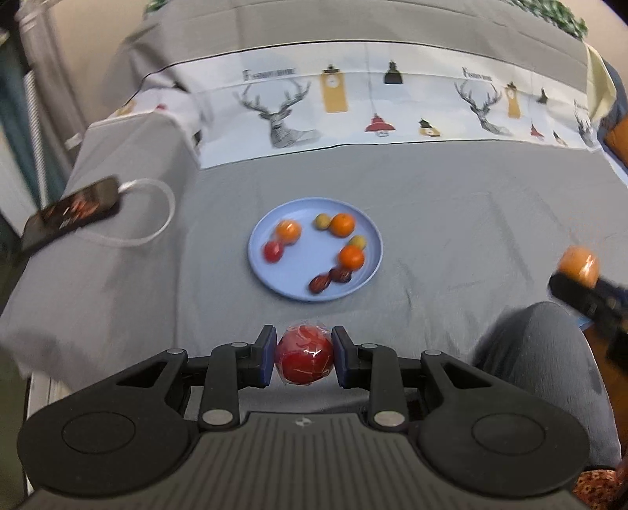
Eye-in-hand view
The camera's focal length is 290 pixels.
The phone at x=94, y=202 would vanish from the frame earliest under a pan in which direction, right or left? right
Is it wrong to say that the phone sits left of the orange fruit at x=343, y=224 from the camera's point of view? no
